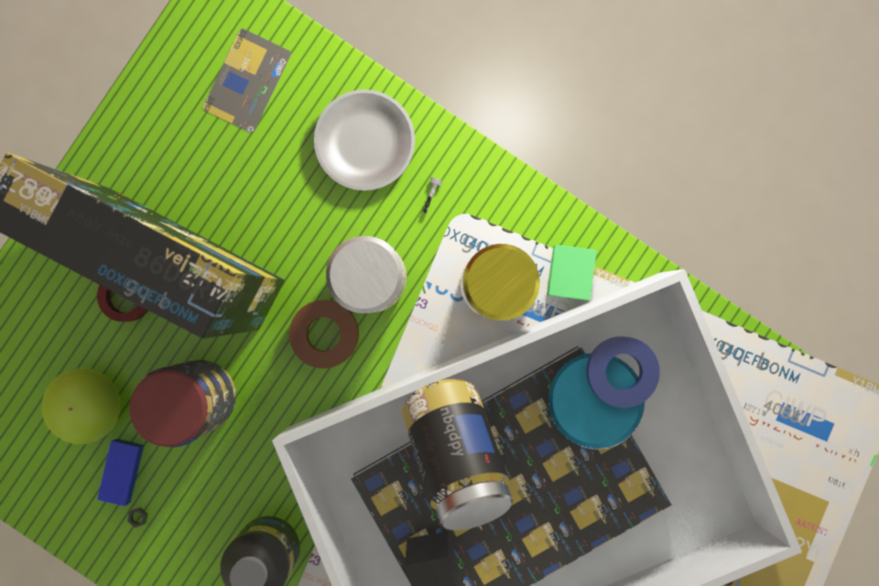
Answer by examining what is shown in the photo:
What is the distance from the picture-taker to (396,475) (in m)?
1.15

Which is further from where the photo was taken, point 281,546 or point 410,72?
point 410,72

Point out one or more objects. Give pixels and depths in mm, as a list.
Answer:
- bolt (431,192): 1185 mm
- can (500,282): 1070 mm

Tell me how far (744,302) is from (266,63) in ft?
3.00

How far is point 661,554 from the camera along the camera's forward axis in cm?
118.7

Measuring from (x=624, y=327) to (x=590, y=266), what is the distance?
7.0cm

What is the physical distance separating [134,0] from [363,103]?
2.606ft

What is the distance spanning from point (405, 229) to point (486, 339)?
130 millimetres

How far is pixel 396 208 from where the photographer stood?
1.19 metres

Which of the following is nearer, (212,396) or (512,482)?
(212,396)

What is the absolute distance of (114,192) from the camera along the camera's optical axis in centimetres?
115.1

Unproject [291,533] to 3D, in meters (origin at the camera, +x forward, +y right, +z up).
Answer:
(1.170, -0.137, -0.223)

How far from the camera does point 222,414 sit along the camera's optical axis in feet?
3.68

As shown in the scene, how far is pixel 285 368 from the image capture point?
1192 mm

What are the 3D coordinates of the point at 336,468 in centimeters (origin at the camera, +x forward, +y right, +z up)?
(118.7, -9.7, -16.5)

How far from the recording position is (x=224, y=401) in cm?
112.4

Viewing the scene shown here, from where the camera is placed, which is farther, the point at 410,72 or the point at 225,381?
the point at 410,72

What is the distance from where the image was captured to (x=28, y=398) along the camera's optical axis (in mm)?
1192
